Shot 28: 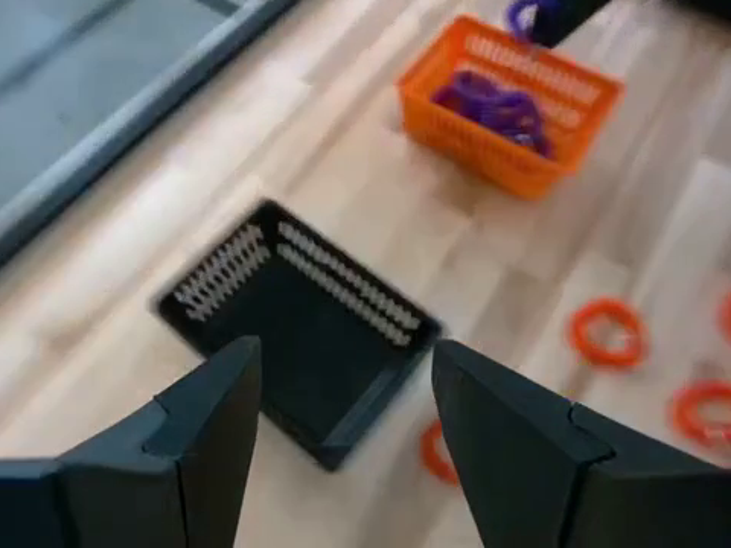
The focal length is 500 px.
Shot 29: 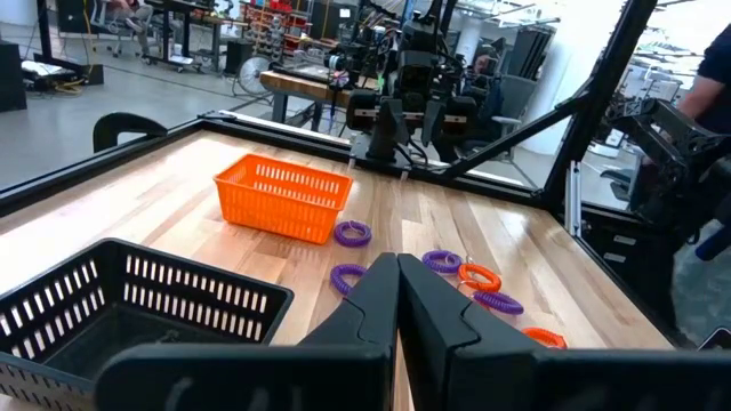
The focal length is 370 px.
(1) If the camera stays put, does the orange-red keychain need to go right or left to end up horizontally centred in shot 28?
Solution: left
